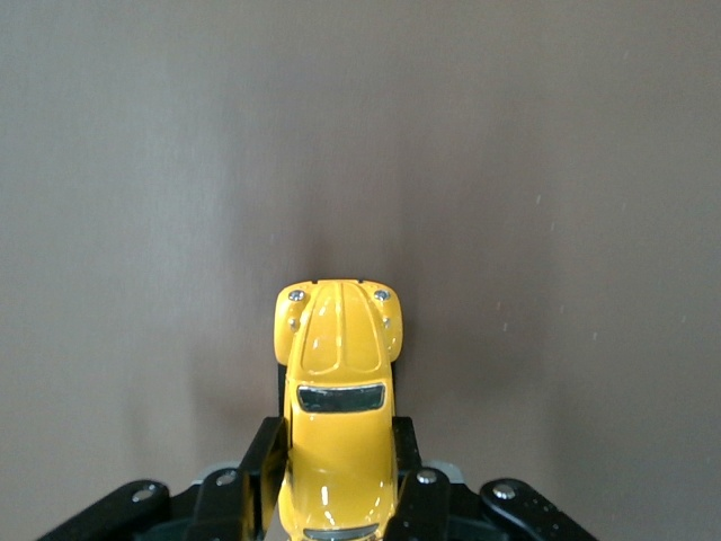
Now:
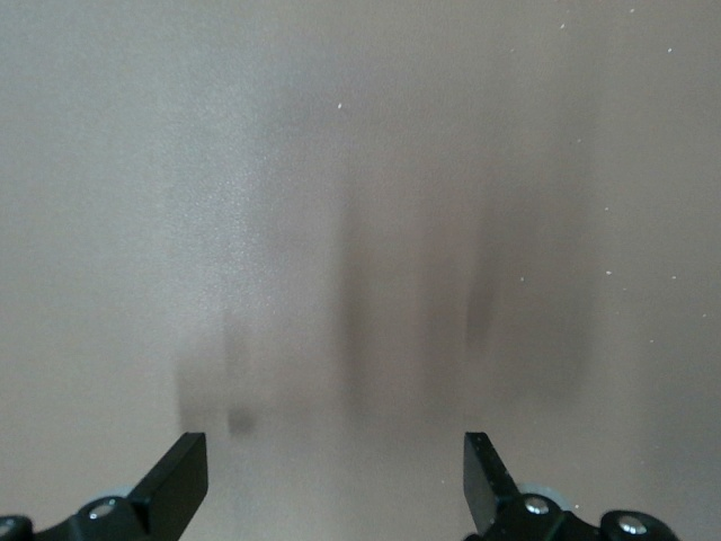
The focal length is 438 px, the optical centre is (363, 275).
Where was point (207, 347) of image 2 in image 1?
out of view
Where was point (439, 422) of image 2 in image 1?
out of view
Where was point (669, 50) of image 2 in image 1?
[594, 337]
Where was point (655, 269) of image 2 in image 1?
[596, 514]
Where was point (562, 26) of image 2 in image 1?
[506, 327]
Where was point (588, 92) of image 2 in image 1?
[530, 377]
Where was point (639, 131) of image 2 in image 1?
[574, 403]
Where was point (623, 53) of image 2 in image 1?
[557, 343]
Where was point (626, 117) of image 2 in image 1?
[564, 394]
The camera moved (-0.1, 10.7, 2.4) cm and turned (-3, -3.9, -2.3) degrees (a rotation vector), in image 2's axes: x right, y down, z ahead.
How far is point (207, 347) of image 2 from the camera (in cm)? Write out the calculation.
In image 1: out of view, so can't triangulate
Depth by eye ≈ 16.6 cm
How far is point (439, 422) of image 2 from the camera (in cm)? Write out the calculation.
In image 1: out of view, so can't triangulate
Depth by eye ≈ 17.6 cm
